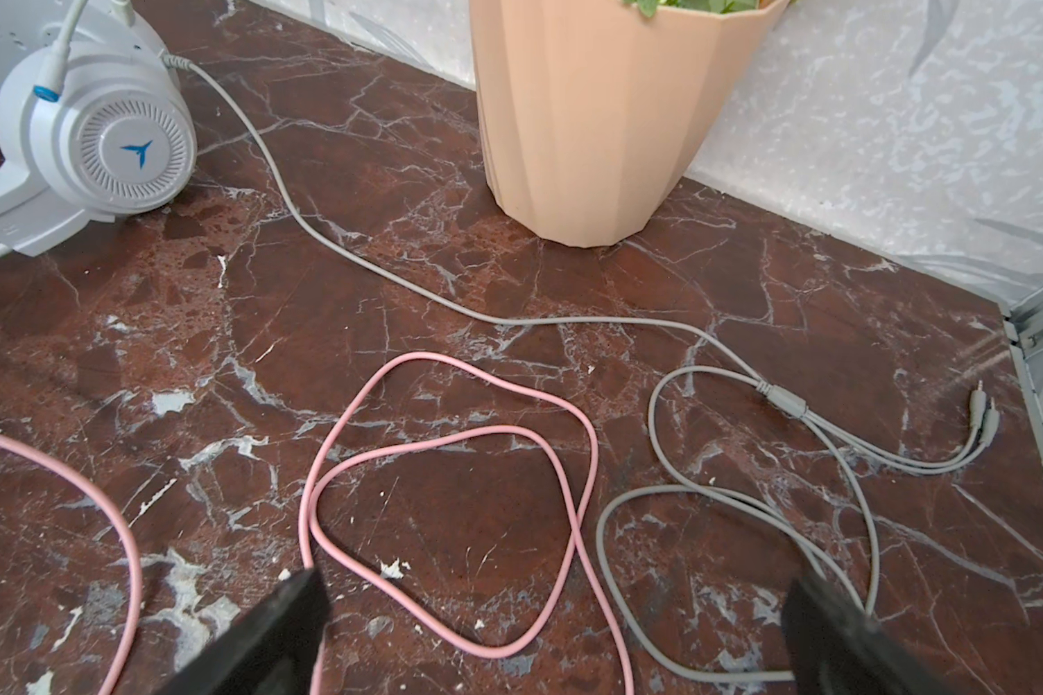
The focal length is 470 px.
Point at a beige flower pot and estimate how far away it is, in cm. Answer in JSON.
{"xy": [605, 86], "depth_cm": 25.6}
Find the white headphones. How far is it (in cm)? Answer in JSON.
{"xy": [96, 138], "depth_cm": 27.3}
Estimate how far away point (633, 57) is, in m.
0.241
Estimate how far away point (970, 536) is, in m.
0.311
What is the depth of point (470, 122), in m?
0.451
